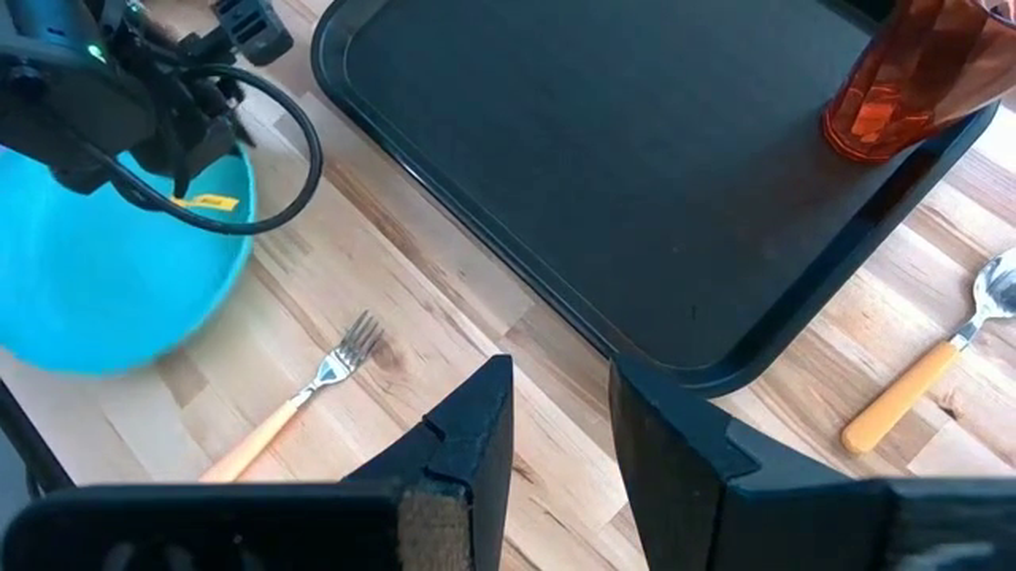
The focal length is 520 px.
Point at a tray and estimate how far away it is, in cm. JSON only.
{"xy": [600, 124], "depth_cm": 41.3}
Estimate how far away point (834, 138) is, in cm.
37.8
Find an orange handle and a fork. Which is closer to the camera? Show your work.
Orange handle: pixel (883, 413), depth ≈ 34.2 cm
Fork: pixel (343, 359), depth ≈ 40.4 cm
Comparison: 34.2 < 40.4
Closer: orange handle
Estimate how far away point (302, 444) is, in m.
0.396
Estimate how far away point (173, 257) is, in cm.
44.1
